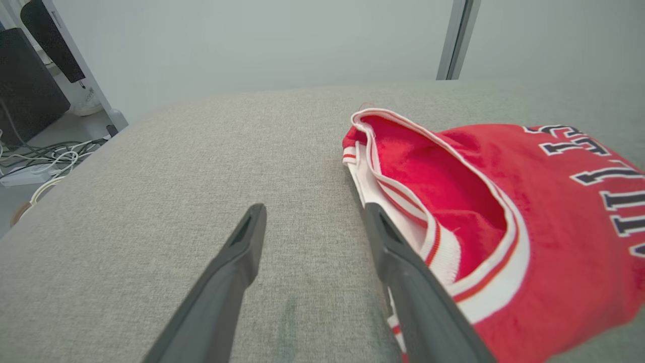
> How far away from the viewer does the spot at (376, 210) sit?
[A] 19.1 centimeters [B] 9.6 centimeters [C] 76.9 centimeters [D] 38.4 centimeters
B
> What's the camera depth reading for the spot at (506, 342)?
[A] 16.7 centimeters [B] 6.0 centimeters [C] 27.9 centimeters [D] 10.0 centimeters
D
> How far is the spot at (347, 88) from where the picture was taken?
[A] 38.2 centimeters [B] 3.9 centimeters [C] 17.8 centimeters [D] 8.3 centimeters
A
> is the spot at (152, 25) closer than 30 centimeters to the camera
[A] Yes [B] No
B
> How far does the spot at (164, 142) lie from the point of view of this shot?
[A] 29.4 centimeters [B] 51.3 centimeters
A
